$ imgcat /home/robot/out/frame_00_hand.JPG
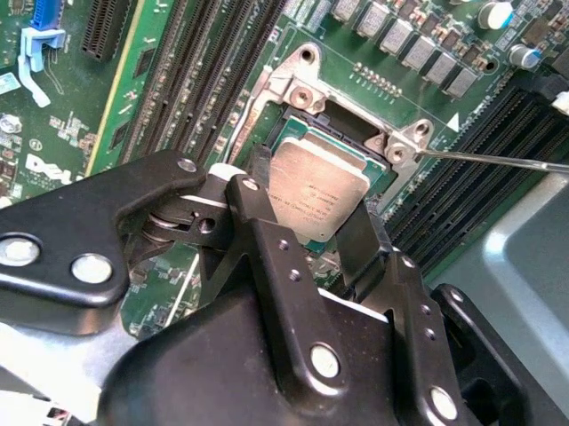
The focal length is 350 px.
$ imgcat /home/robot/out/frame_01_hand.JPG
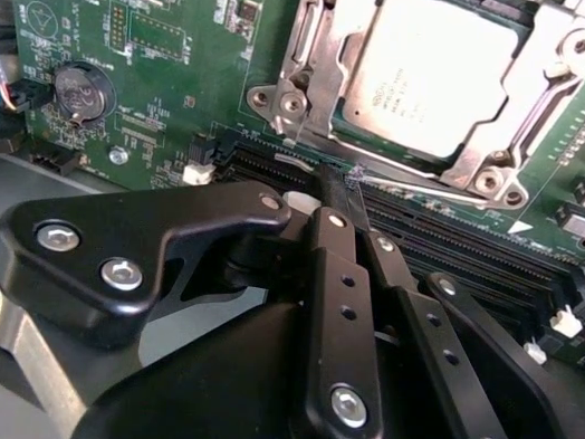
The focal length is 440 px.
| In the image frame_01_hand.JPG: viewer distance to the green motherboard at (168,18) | 147 millimeters. |
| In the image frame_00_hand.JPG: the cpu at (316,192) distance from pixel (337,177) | 11 millimeters. |
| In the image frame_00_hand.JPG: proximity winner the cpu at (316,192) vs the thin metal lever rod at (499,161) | The thin metal lever rod. |
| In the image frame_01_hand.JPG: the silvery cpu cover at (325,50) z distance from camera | 132 millimeters. |
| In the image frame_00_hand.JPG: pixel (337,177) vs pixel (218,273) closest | Pixel (218,273). |
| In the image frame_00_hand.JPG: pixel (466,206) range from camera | 163 millimeters. |
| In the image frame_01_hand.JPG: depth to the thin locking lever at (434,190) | 154 millimeters. |
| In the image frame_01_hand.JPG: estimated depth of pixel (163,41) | 152 millimeters. |
